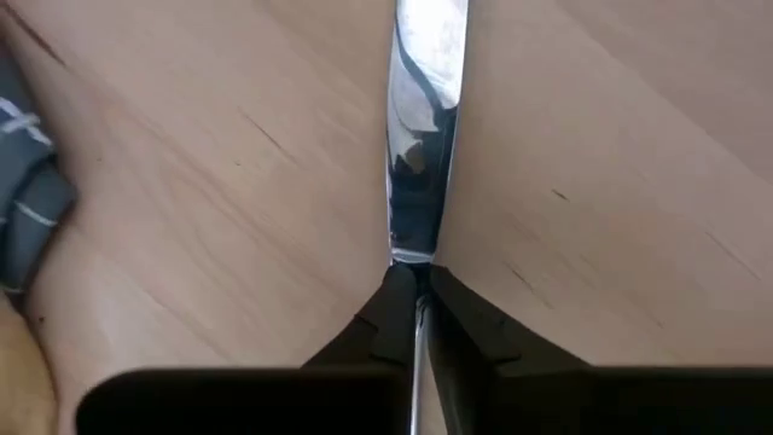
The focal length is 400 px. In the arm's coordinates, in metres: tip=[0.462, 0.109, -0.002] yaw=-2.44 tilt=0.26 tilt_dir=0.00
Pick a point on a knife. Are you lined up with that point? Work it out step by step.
Knife: pixel (423, 134)
Going straight down, the gripper lands at: (426, 280)
Offset right in the image ≈ -0.001 m
Offset up in the image ≈ 0.040 m
Image right, in the arm's axes = (cos(yaw), sin(yaw)) = (cos(-2.44), sin(-2.44)) = (-0.764, -0.645)
Image up, in the arm's axes = (-sin(yaw), cos(yaw)) = (0.645, -0.764)
Move = offset right * image right + offset up * image up = -0.001 * (-0.764, -0.645) + 0.040 * (0.645, -0.764) = (0.027, -0.030) m
Target = tip + move = (0.462, 0.109) + (0.027, -0.030) = (0.489, 0.079) m
Length of the move = sqrt(0.027^2 + (-0.030)^2) = 0.040 m
Lined up (within 0.02 m)? 0.040 >= 0.02, so no
